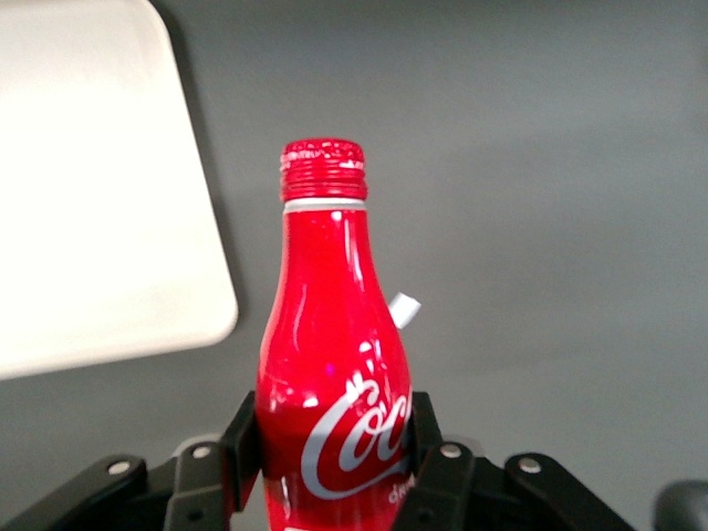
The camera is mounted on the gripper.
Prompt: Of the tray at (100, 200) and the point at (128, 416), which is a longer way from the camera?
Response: the point at (128, 416)

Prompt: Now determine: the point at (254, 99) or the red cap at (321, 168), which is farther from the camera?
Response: the point at (254, 99)

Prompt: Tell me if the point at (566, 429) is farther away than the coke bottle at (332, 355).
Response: yes

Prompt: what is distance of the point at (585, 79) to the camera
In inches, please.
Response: 13.1 inches

